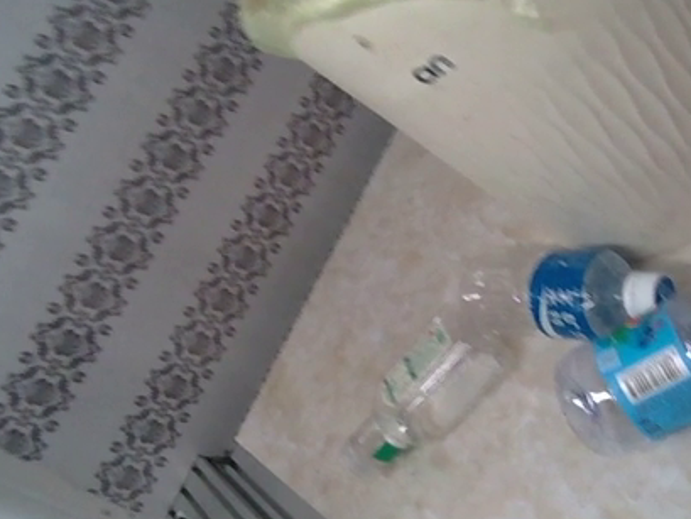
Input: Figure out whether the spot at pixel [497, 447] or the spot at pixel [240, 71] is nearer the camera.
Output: spot at pixel [497, 447]
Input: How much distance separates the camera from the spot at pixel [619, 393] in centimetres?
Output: 35.5
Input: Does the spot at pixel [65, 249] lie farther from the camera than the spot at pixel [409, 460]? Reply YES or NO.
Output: YES
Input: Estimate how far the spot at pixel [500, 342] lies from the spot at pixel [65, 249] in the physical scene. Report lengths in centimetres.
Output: 48.7
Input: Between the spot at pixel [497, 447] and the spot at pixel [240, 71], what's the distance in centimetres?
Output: 55.1
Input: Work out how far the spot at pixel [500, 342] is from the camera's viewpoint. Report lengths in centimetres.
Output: 51.8
